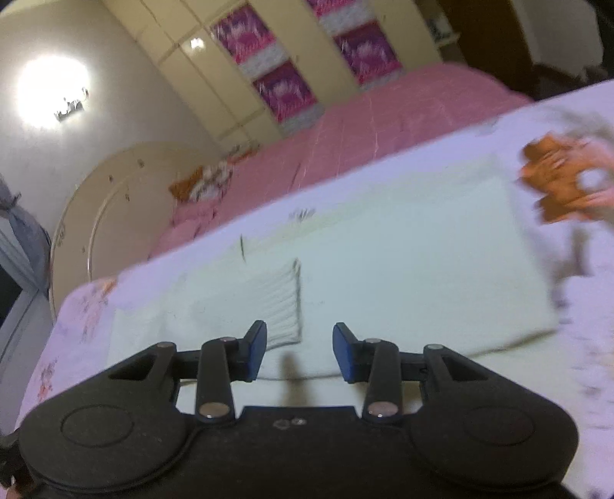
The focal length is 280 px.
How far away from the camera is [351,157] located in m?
1.018

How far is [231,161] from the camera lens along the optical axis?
2.213 m

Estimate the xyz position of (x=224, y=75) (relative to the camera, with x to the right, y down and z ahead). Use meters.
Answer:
(-0.638, -1.573, 2.002)

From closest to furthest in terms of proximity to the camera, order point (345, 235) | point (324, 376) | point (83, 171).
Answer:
point (324, 376)
point (345, 235)
point (83, 171)

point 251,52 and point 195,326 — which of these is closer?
point 195,326

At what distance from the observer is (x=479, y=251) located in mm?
147

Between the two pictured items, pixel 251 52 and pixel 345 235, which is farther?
pixel 251 52

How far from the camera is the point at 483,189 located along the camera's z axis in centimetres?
17.3

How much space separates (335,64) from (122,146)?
1.708 meters

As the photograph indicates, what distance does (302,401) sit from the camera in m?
0.150

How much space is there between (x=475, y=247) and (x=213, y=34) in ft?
8.421

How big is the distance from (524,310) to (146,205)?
6.084ft

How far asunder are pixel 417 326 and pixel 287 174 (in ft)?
4.308

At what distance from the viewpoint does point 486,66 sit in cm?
181.9

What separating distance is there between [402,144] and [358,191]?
0.770 m

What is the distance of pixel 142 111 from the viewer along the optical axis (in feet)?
5.663

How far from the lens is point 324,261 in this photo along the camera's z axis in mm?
224

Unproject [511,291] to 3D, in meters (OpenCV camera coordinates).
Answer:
(0.111, 0.016, 0.119)

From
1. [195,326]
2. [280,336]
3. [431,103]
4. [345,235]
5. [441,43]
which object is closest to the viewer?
[280,336]

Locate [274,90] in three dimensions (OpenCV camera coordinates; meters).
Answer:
(-0.205, -1.423, 2.086)

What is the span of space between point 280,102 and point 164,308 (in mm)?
2305

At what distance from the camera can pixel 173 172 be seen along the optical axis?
1848mm

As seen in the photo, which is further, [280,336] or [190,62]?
[190,62]
